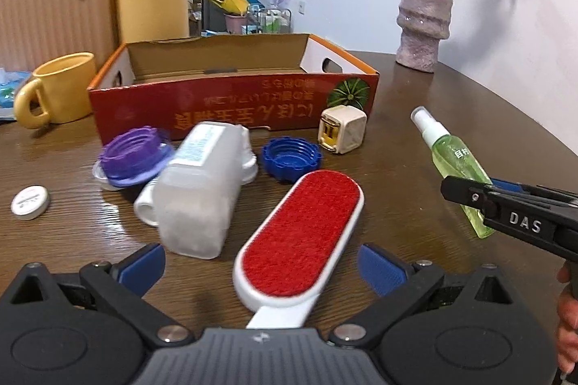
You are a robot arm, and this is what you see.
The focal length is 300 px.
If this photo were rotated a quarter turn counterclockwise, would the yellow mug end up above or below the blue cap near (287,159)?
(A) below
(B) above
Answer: (A) below
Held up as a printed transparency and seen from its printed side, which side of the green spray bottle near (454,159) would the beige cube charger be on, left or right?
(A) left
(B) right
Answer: (A) left
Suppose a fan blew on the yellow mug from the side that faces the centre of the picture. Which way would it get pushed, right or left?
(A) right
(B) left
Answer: (B) left
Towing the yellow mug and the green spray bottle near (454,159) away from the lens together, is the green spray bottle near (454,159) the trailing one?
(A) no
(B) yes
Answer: (B) yes
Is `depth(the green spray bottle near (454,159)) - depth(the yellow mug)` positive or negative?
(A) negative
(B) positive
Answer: (A) negative
